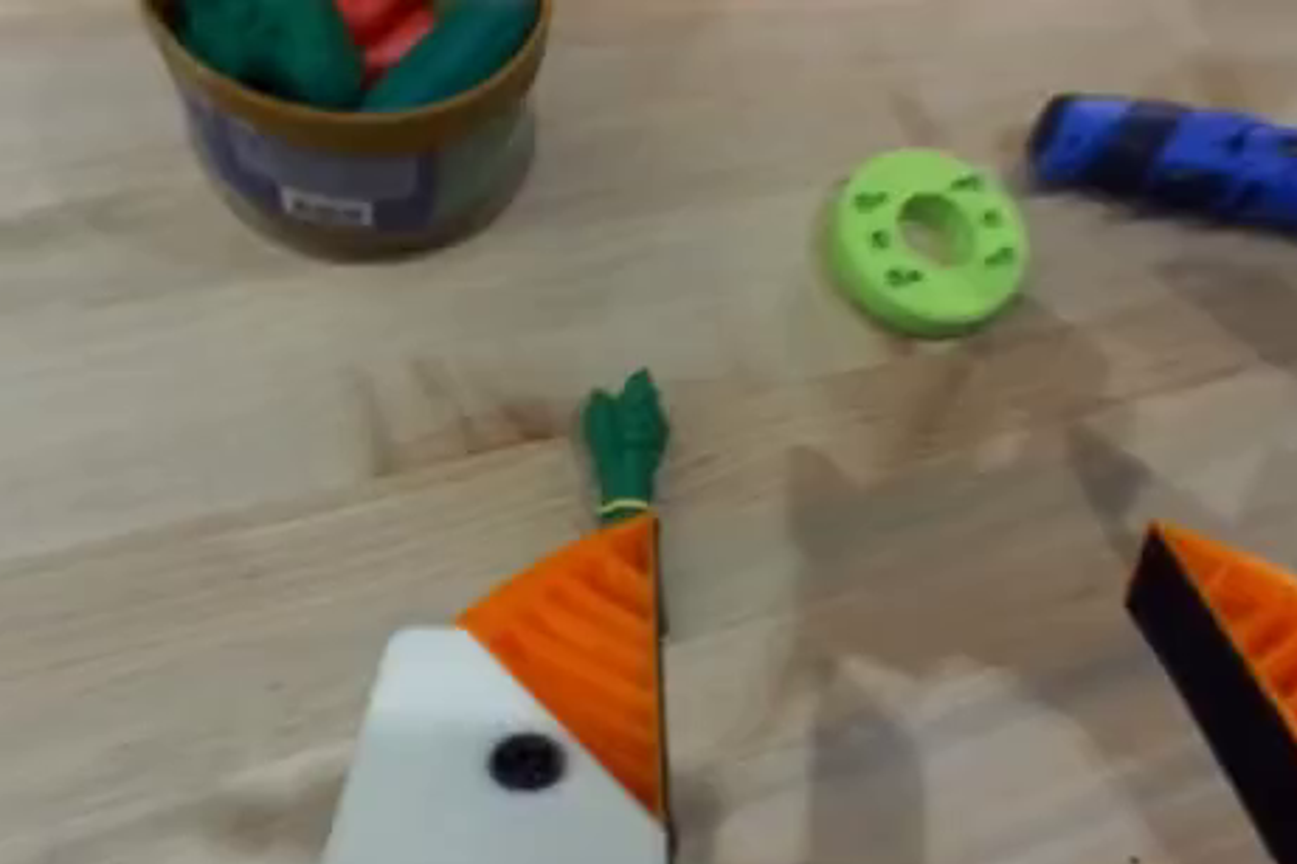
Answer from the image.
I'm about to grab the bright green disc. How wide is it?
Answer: about 91 millimetres
